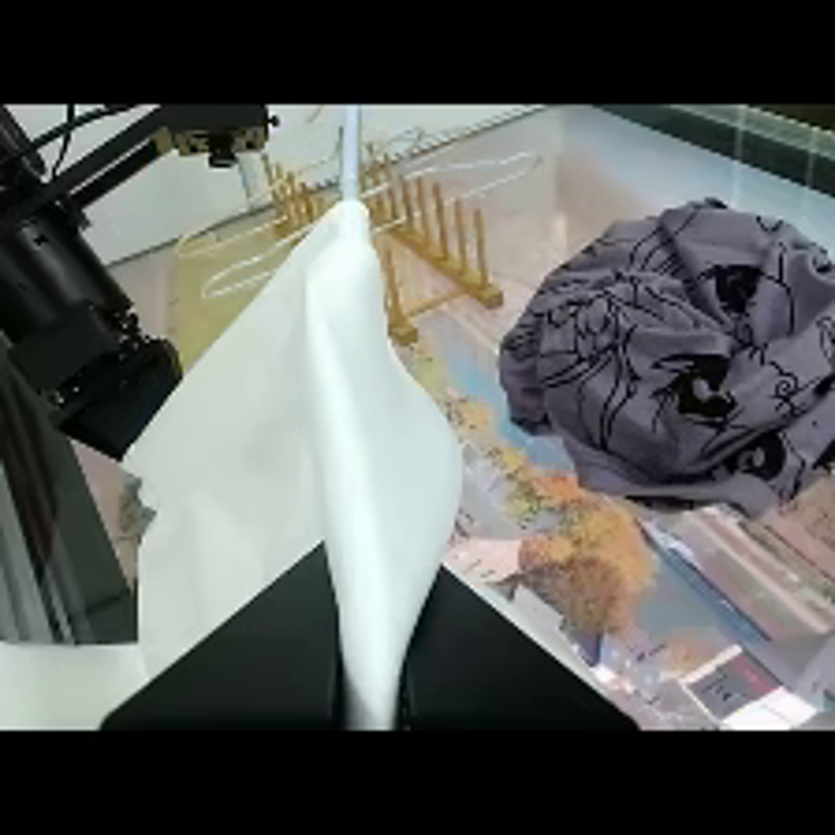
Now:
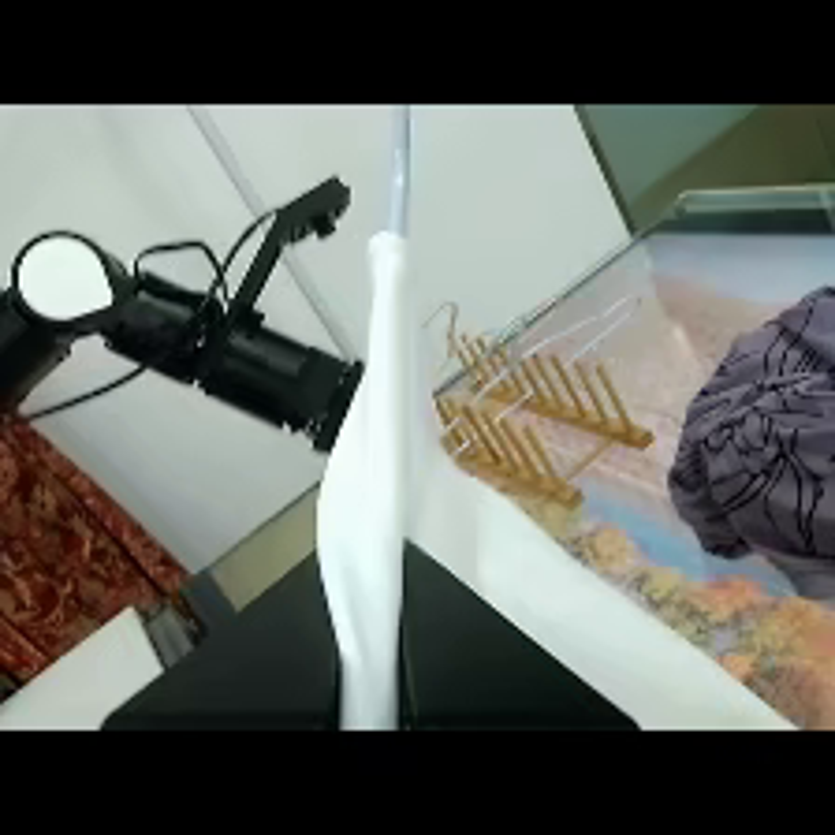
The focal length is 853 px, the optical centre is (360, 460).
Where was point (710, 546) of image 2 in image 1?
[516, 417]
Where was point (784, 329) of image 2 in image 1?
[661, 227]
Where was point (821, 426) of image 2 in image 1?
[659, 329]
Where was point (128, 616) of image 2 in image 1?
out of view
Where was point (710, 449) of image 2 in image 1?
[551, 322]
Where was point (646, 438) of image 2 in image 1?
[497, 298]
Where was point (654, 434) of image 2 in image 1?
[504, 297]
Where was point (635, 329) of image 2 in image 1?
[524, 190]
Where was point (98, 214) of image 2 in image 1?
out of view
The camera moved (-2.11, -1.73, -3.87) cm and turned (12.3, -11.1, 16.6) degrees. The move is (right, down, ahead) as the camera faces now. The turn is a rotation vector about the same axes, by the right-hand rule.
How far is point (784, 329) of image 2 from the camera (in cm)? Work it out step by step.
Match in image 1: (661, 227)
Lens distortion: small
Without the rotation = (661, 227) rotated by (-12.3, 11.1, -16.6) degrees = (783, 300)
Parallax in y = 300 − 329 = -29 px
Pixels from centre = 300 − 460 = -160 px
Depth = (focal length × move down − pixels from centre × move ahead) ÷ parallax = (853 × (-1.73) − (-160) × (-3.87)) ÷ (-29) = (-1475.69 − 619.2) ÷ (-29) = -2094.89 ÷ (-29) = 72.2 cm
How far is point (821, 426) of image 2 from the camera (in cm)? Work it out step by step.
Match in image 1: (659, 329)
Lens distortion: small
Without the rotation = (659, 329) rotated by (-12.3, 11.1, -16.6) degrees = (821, 398)
Parallax in y = 398 − 426 = -28 px
Pixels from centre = 398 − 460 = -62 px
Depth = (focal length × move down − pixels from centre × move ahead) ÷ parallax = (853 × (-1.73) − (-62) × (-3.87)) ÷ (-28) = (-1475.69 − 239.94) ÷ (-28) = -1715.63 ÷ (-28) = 61.3 cm
